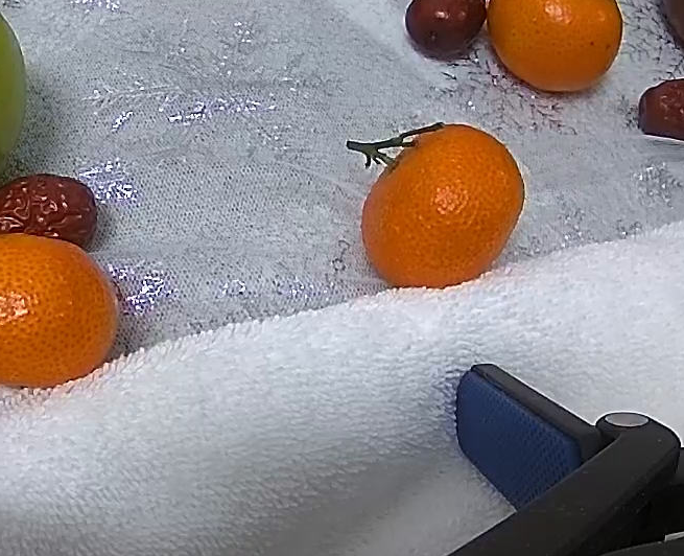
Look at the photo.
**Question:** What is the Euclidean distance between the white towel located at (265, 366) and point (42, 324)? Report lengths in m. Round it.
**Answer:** 0.04 meters

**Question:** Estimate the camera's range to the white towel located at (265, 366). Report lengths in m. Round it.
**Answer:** 0.14 meters

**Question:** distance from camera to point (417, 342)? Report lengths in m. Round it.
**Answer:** 0.15 meters

